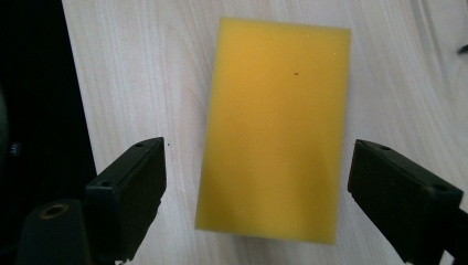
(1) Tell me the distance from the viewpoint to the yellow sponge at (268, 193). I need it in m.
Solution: It's 0.118 metres away.
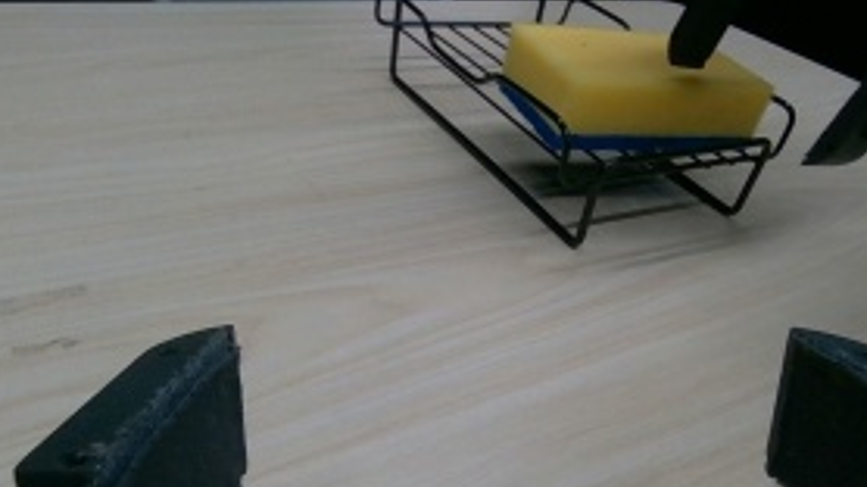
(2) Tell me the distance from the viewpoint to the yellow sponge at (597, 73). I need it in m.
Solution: It's 0.290 metres away.
